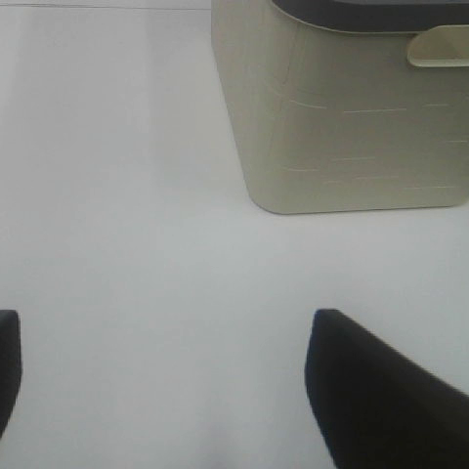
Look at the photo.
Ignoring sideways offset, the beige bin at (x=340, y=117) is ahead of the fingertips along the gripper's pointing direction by 0.26 m.
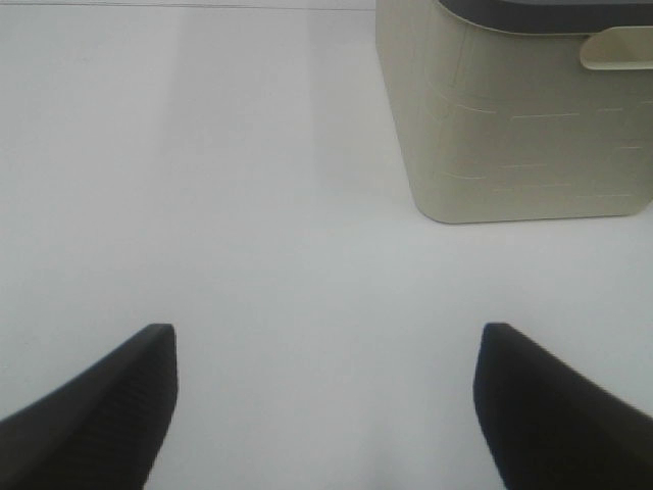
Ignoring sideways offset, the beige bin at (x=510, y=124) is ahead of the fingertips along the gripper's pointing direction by 0.26 m.
